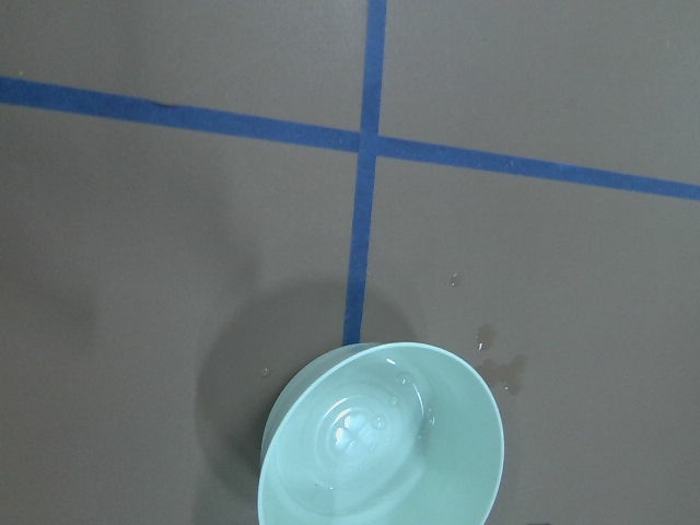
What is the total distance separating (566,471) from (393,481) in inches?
4.90

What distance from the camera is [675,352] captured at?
1.130 feet

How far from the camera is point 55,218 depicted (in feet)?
0.673

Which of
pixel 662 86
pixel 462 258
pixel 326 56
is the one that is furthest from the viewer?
pixel 662 86

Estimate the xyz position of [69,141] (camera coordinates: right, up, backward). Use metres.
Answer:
(-0.113, 0.050, -0.204)

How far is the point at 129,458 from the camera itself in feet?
0.740

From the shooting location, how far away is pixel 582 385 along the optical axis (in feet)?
1.040

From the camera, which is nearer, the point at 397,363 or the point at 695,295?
the point at 397,363

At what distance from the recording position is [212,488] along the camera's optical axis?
0.240m

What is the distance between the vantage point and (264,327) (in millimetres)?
241

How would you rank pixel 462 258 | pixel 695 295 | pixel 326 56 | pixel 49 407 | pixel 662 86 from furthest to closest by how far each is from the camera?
pixel 695 295 > pixel 662 86 > pixel 462 258 > pixel 326 56 > pixel 49 407

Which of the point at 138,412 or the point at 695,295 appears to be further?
the point at 695,295

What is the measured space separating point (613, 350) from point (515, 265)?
9.8 cm

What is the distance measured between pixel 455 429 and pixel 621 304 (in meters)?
0.145

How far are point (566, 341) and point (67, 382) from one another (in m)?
0.268

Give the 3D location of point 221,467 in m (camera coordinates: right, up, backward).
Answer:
(-0.061, -0.096, -0.241)

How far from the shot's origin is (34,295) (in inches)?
8.09

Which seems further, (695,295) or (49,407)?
(695,295)

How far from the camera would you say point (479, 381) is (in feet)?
0.763

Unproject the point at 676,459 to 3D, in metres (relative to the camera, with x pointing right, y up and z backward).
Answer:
(0.231, -0.138, -0.357)

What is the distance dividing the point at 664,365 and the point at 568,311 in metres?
0.097

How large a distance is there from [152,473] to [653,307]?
1.027 feet

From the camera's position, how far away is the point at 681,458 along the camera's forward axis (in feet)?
1.176
